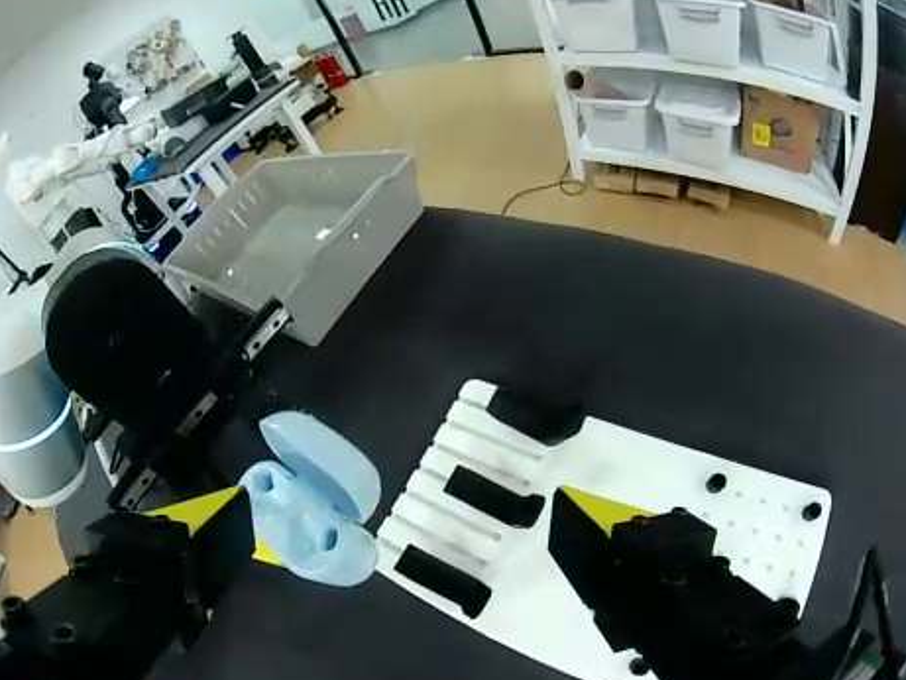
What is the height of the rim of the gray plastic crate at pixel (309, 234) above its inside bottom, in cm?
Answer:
7.8
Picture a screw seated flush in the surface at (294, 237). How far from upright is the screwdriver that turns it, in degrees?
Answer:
2
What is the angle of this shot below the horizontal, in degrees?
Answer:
50
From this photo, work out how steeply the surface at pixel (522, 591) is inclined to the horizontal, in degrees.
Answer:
1
